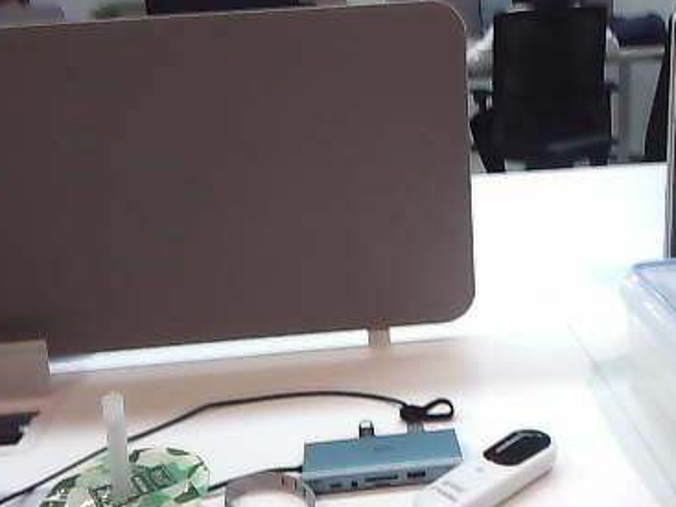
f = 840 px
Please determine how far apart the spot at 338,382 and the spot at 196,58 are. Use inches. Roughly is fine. about 13 inches
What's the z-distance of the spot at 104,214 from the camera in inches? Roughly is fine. about 32 inches
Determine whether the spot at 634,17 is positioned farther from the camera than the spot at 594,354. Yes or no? yes
